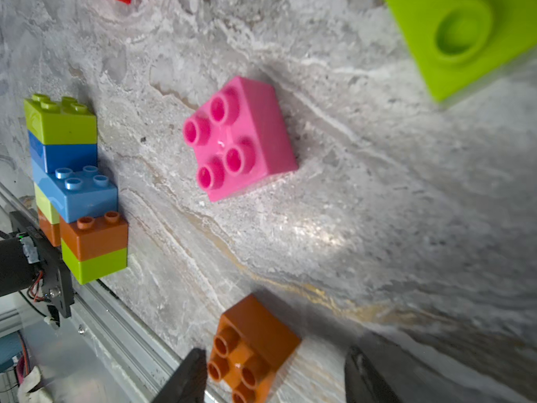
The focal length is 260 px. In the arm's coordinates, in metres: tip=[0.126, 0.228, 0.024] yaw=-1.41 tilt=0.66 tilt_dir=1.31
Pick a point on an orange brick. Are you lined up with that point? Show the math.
Orange brick: at (255, 343)
Going straight down, the gripper lands at: (305, 334)
Gap right in the picture ≈ -0.013 m
Gap up in the picture ≈ 0.000 m
Picture right, in the arm's axes = (cos(yaw), sin(yaw)) = (cos(-1.41), sin(-1.41)) = (0.160, -0.987)
Picture up, in the arm's axes = (-sin(yaw), cos(yaw)) = (0.987, 0.160)
Move = gap right * picture right + gap up * picture up = -0.013 * (0.160, -0.987) + 0.000 * (0.987, 0.160) = (-0.002, 0.013) m
Target = tip + move = (0.126, 0.228) + (-0.002, 0.013) = (0.124, 0.241) m
Length of the move = sqrt((-0.002)^2 + 0.013^2) = 0.013 m
Lined up (within 0.02 m)? 0.013 < 0.02, so yes
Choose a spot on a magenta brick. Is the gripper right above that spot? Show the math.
Magenta brick: at (234, 131)
Going straight down, the gripper lands at: (305, 334)
Gap right in the picture ≈ -0.017 m
Gap up in the picture ≈ 0.076 m
Picture right, in the arm's axes = (cos(yaw), sin(yaw)) = (cos(-1.41), sin(-1.41)) = (0.160, -0.987)
Picture up, in the arm's axes = (-sin(yaw), cos(yaw)) = (0.987, 0.160)
Move = gap right * picture right + gap up * picture up = -0.017 * (0.160, -0.987) + 0.076 * (0.987, 0.160) = (0.072, 0.029) m
Target = tip + move = (0.126, 0.228) + (0.072, 0.029) = (0.198, 0.257) m
Length of the move = sqrt(0.072^2 + 0.029^2) = 0.078 m
Lined up (within 0.02 m)? 0.078 >= 0.02, so no
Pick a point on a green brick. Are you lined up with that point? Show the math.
Green brick: at (62, 124)
Going straight down, the gripper lands at: (305, 334)
Gap right in the picture ≈ -0.172 m
Gap up in the picture ≈ 0.086 m
Picture right, in the arm's axes = (cos(yaw), sin(yaw)) = (cos(-1.41), sin(-1.41)) = (0.160, -0.987)
Picture up, in the arm's axes = (-sin(yaw), cos(yaw)) = (0.987, 0.160)
Move = gap right * picture right + gap up * picture up = -0.172 * (0.160, -0.987) + 0.086 * (0.987, 0.160) = (0.057, 0.184) m
Target = tip + move = (0.126, 0.228) + (0.057, 0.184) = (0.183, 0.412) m
Length of the move = sqrt(0.057^2 + 0.184^2) = 0.193 m
Lined up (within 0.02 m)? 0.193 >= 0.02, so no
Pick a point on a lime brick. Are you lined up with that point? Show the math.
Lime brick: at (469, 26)
Going straight down, the gripper lands at: (305, 334)
Gap right in the picture ≈ 0.045 m
Gap up in the picture ≈ 0.091 m
Picture right, in the arm's axes = (cos(yaw), sin(yaw)) = (cos(-1.41), sin(-1.41)) = (0.160, -0.987)
Picture up, in the arm's axes = (-sin(yaw), cos(yaw)) = (0.987, 0.160)
Move = gap right * picture right + gap up * picture up = 0.045 * (0.160, -0.987) + 0.091 * (0.987, 0.160) = (0.097, -0.030) m
Target = tip + move = (0.126, 0.228) + (0.097, -0.030) = (0.223, 0.198) m
Length of the move = sqrt(0.097^2 + (-0.030)^2) = 0.102 m
Lined up (within 0.02 m)? 0.102 >= 0.02, so no
